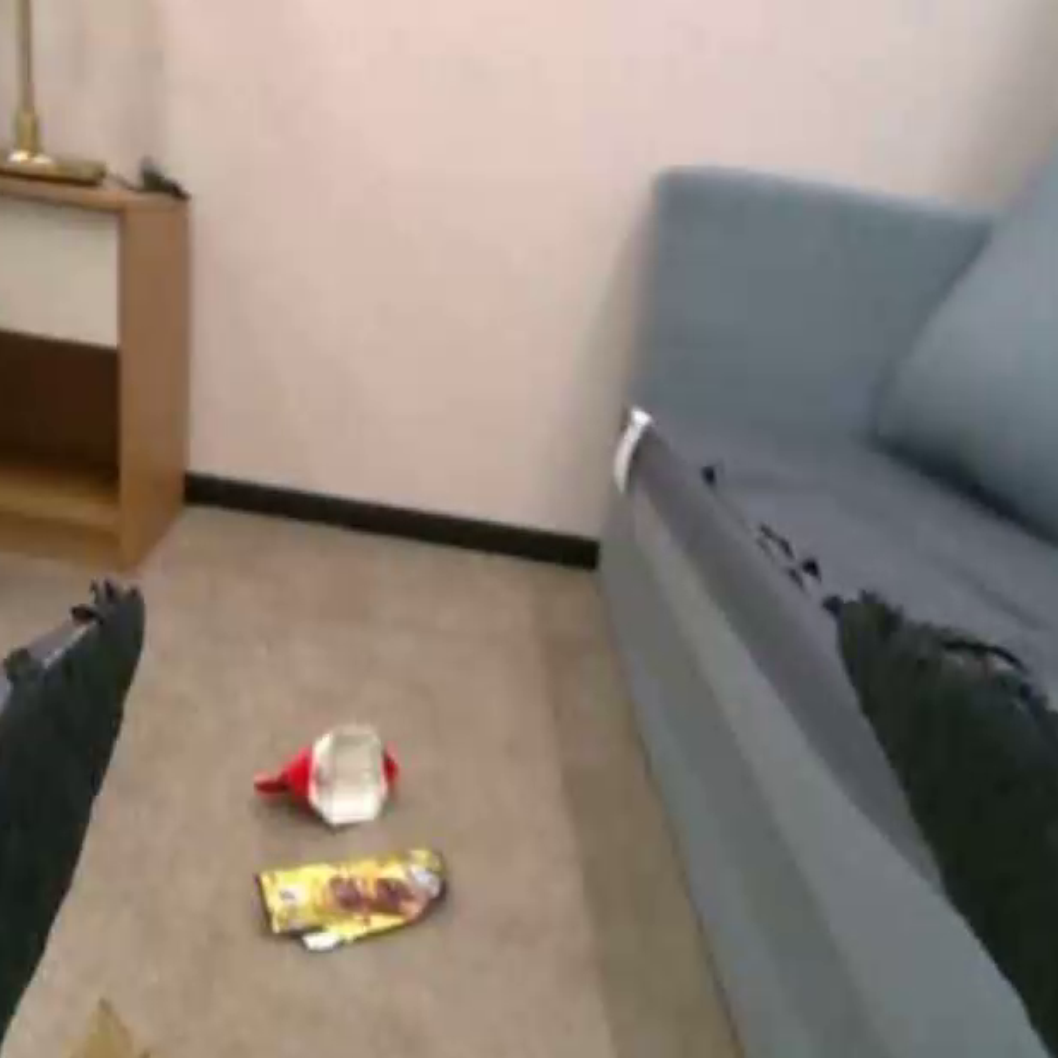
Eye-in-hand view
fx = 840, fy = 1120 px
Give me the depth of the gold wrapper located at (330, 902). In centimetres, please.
81.2 centimetres
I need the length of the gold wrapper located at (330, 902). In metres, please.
0.180 metres
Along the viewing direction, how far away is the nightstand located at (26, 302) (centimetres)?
124.9 centimetres
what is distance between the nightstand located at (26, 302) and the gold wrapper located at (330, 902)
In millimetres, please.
872 millimetres
